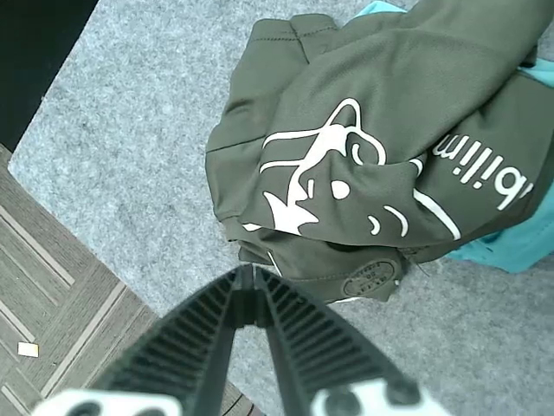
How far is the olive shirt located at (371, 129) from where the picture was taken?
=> 0.199 metres
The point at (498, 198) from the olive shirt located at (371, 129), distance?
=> 0.067 metres
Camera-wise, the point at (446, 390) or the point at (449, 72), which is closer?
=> the point at (449, 72)
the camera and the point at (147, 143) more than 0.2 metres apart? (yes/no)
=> yes
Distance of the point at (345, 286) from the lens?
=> 0.234 metres
